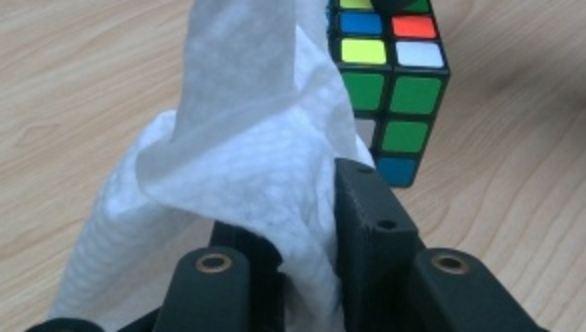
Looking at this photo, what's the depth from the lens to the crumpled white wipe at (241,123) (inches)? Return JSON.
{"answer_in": 3.5}
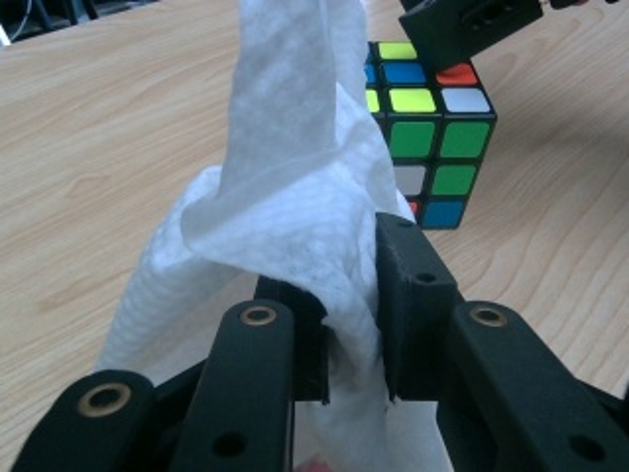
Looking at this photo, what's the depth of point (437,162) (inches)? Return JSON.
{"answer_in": 6.0}
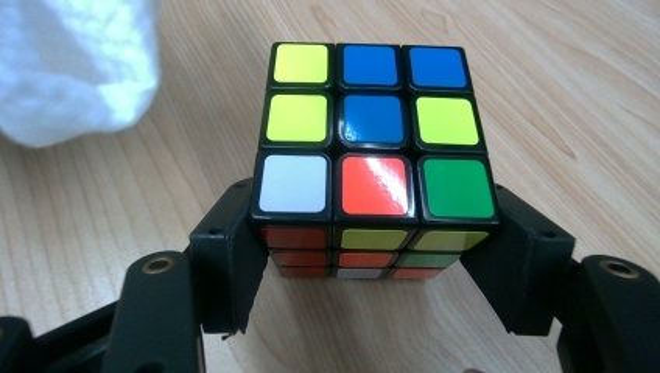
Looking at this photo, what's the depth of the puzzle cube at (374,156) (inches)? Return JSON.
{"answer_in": 2.8}
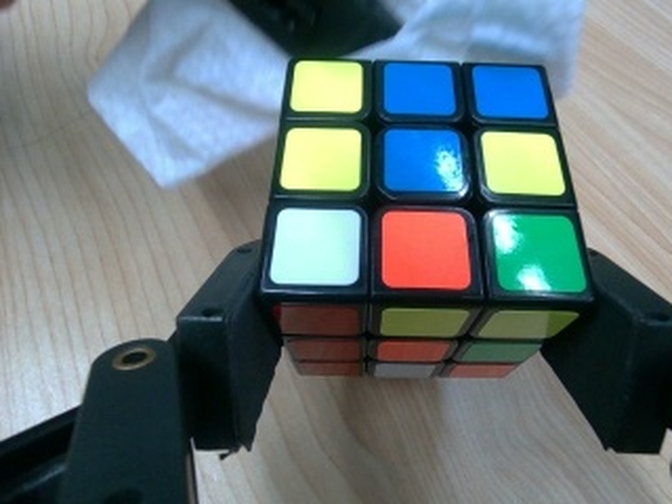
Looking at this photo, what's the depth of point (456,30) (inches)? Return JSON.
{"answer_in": 4.0}
